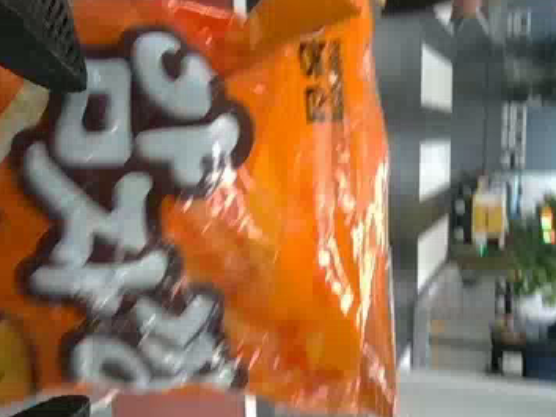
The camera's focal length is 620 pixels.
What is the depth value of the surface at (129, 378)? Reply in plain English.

Relative to the camera, the surface at (129, 378) sits at a depth of 20.3 cm.

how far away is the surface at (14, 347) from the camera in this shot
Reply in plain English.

The z-distance from the camera to the surface at (14, 347) is 19.7 cm.

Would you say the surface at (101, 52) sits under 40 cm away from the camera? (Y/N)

Y

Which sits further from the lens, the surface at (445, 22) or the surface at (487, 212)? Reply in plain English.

Of the pair the surface at (487, 212) and the surface at (445, 22), the one farther out is the surface at (487, 212).

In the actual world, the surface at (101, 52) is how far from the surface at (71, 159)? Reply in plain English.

The Euclidean distance from the surface at (101, 52) to the surface at (71, 159) measures 3.3 cm.

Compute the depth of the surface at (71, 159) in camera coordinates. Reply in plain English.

The surface at (71, 159) appears at a camera distance of 18.8 cm.

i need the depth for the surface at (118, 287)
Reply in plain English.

The surface at (118, 287) lies at roughly 19.1 cm from the camera.

